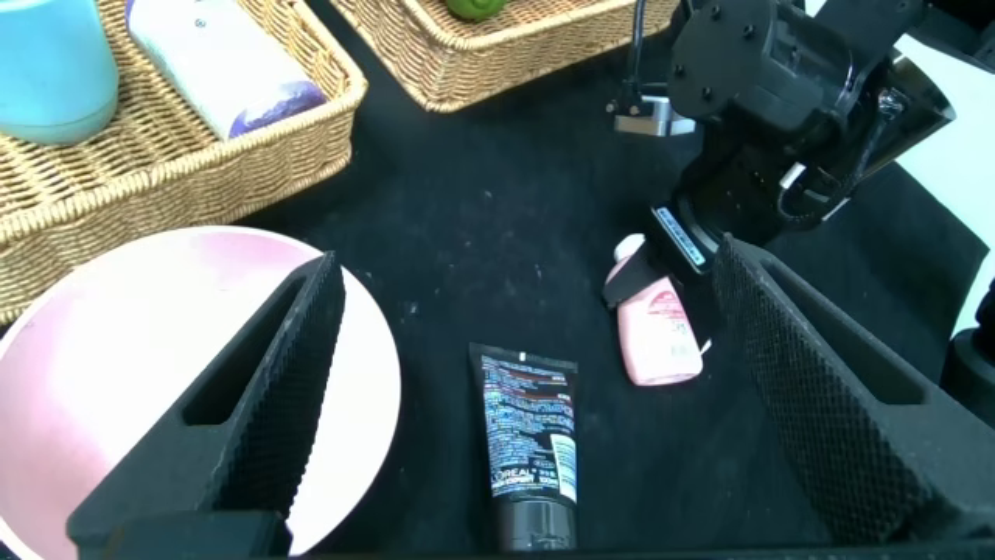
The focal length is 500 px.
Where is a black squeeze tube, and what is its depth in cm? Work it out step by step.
Pixel: (526, 381)
Edge pixels: (488, 448), (576, 448)
Size in the image = 576 - 488 = 88 px
True size ≈ 5.0 cm
Distance = focal length * true size / size in the image = 500 * 5.0 / 88 = 28.4 cm
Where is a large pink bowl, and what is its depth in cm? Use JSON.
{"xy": [115, 339], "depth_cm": 22.7}
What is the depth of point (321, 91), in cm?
30.9
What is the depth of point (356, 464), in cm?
22.7
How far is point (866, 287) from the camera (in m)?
0.498
